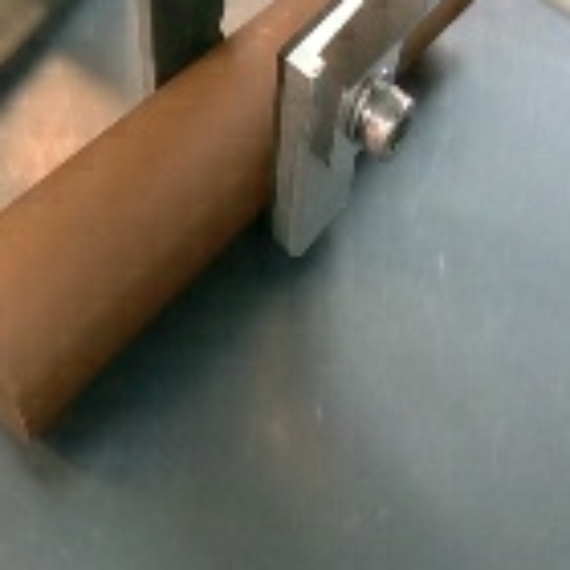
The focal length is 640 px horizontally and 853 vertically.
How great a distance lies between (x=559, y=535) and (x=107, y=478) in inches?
3.33

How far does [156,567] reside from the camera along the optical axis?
0.111 meters

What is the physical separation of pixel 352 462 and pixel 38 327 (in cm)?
6.2

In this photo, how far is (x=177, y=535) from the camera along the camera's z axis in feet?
0.375

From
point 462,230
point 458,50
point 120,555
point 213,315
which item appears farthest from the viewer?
point 458,50

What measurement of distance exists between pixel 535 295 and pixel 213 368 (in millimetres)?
75

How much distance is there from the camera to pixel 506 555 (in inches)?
4.76

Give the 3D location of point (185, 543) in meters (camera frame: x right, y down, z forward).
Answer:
(-0.018, 0.035, 0.114)

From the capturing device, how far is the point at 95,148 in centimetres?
12.8

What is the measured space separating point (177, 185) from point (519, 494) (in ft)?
0.263

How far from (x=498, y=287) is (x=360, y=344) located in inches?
1.42

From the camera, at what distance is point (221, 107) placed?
0.138m

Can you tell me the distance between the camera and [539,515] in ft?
0.412

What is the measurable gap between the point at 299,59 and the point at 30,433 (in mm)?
72

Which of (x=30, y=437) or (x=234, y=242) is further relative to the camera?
(x=234, y=242)

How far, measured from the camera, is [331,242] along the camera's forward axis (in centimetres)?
15.2

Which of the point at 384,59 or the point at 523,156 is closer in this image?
the point at 384,59

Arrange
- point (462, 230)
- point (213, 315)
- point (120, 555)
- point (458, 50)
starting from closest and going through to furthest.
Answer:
point (120, 555), point (213, 315), point (462, 230), point (458, 50)

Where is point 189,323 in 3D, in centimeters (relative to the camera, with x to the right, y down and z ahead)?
(-2.1, 0.6, 13.6)

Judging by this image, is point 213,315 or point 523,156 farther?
point 523,156

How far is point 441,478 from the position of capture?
0.127m

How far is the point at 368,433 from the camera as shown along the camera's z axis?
129 millimetres

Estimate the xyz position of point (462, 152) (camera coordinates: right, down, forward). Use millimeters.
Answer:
(46, -26, 172)
